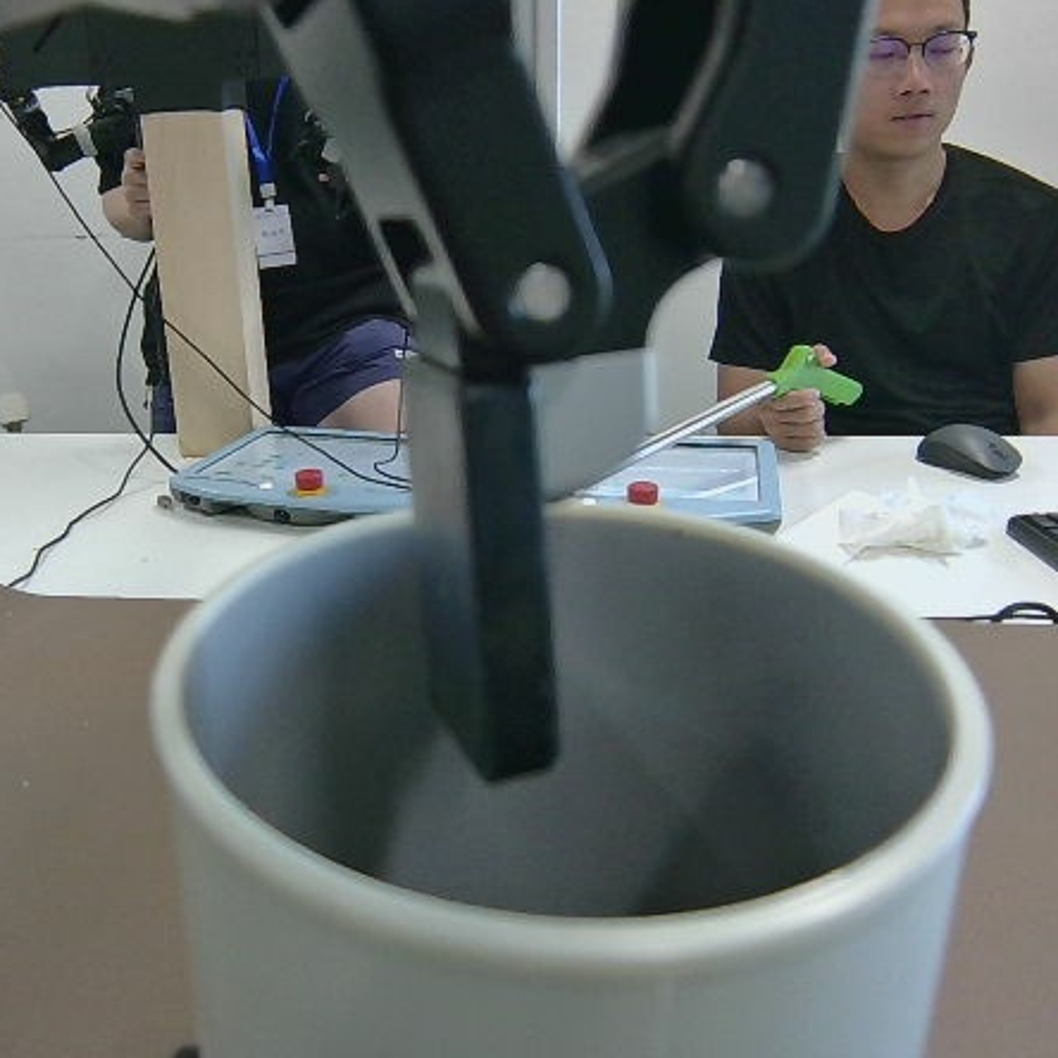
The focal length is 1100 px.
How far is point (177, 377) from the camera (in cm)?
129.2
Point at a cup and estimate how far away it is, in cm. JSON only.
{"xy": [723, 878], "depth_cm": 15.2}
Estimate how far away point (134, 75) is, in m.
1.194
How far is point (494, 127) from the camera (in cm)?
9.2
